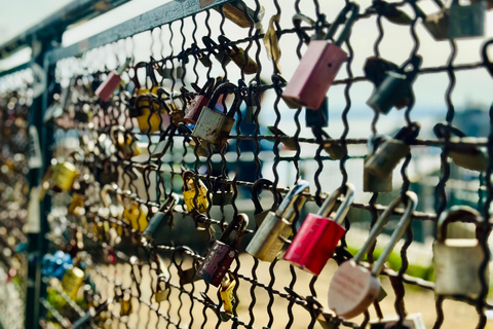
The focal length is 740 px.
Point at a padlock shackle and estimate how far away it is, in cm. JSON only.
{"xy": [397, 229], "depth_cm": 46.6}
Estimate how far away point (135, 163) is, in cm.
84.6
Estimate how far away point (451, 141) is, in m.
0.457
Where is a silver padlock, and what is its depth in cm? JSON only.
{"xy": [458, 257], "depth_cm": 42.9}
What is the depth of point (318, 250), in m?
0.491
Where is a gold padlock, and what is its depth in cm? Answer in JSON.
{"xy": [194, 193], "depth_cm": 70.0}
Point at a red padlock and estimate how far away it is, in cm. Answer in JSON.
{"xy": [320, 64], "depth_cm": 48.8}
